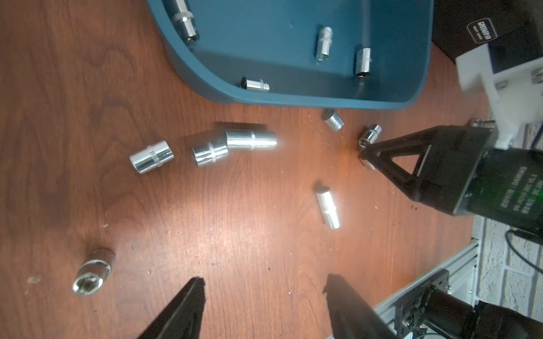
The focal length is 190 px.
how far should the hand go to the side and up or down to be in front of the stubby chrome socket @ x=325, y=34
In centimetres, please. No need to be exact. Answer in JSON. Use signs: + is left and down.
=> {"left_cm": -6, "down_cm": -12}
If I want the fingers aimed exactly at the slim chrome socket @ x=157, y=154, how do I shift them without going forward? In centimetres, please. No need to be exact. Answer in JSON. Positive means left and down.
=> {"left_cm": 8, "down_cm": -4}
Can you confirm the squat chrome socket @ x=95, y=270 lies to the right of the end effector? Answer in JSON.
=> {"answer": false}
What distance along the pointing axis separates the jaws from the slim chrome socket @ x=157, y=154? In centimetres, please. No need to be exact. Answer in JSON.
=> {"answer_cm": 6}
